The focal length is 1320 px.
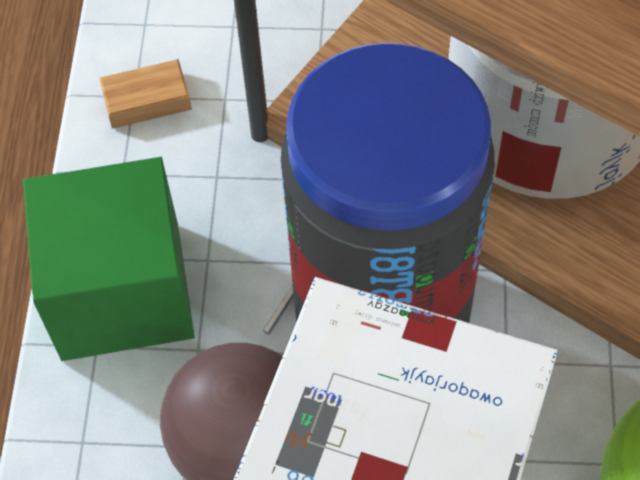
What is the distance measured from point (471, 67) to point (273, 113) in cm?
10.6

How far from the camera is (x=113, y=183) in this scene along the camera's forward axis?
50.5 centimetres

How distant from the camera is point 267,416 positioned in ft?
1.073

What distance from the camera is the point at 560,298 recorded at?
52.4 centimetres

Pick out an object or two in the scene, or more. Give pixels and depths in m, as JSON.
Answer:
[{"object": "ball", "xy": [216, 408], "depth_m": 0.456}, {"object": "cube", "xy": [107, 259], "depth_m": 0.489}]

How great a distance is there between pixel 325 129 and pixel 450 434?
123mm

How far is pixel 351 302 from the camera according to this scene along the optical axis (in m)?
0.342

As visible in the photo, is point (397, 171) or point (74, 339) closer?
point (397, 171)

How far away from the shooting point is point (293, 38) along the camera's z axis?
60.5cm

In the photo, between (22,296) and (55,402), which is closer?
(55,402)

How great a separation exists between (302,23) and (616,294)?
0.638ft

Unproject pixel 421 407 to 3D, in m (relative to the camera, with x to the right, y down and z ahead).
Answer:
(0.025, 0.041, 0.327)

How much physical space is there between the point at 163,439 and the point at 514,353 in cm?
18.0

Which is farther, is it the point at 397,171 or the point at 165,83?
the point at 165,83

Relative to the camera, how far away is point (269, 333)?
20.84 inches

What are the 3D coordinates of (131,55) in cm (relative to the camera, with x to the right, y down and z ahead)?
(-8.6, -8.4, 60.2)

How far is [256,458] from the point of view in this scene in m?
0.322

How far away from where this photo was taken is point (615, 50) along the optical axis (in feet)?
1.363
